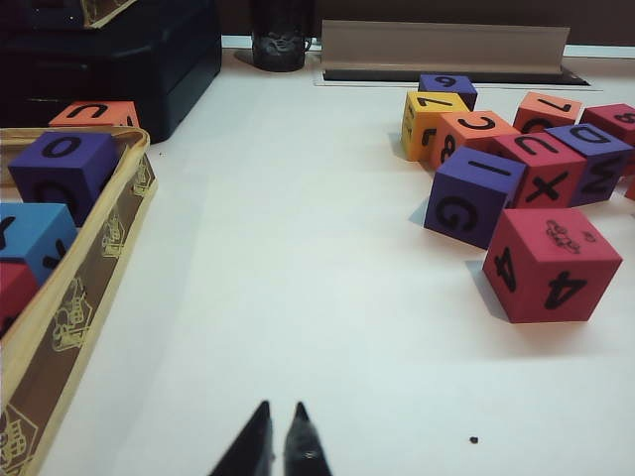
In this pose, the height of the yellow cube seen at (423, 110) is 5cm.
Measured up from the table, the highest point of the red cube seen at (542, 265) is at 5cm.
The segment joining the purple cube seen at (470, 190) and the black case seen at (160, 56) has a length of 30cm.
